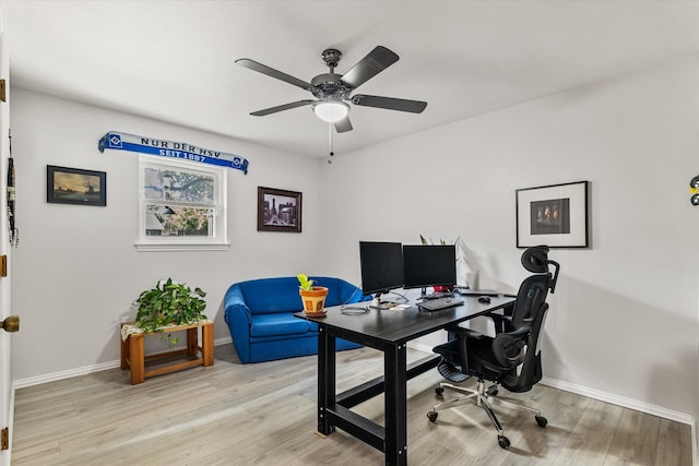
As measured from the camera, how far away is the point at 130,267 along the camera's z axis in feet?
12.0

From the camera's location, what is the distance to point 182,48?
7.95 feet

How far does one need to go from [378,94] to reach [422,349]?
9.53 ft

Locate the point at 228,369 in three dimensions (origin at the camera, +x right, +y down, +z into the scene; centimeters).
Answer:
(-123, 139, 350)

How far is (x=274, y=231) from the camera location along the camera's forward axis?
193 inches

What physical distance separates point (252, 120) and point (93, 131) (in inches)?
61.4

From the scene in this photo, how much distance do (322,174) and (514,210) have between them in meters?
3.00

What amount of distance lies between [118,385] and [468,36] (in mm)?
4012

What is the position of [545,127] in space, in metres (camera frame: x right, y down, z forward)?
(1.83, -0.99, 3.21)

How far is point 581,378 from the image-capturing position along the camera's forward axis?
297 centimetres

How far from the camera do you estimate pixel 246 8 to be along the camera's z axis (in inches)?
80.1

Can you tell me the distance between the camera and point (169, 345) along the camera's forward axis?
388 cm

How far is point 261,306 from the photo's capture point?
14.3 ft

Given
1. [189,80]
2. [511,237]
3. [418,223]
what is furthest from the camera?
[418,223]

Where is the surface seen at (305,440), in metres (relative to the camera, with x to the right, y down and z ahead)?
(-0.29, 1.37, 2.27)

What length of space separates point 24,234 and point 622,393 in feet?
17.3

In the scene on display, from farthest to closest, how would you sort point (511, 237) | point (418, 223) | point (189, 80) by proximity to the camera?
point (418, 223) > point (511, 237) > point (189, 80)

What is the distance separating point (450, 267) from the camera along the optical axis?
3238 mm

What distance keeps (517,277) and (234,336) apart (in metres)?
2.99

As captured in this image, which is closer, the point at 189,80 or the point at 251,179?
the point at 189,80

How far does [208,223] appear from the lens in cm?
434

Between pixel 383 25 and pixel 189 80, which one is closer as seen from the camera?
pixel 383 25

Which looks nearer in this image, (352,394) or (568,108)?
(352,394)
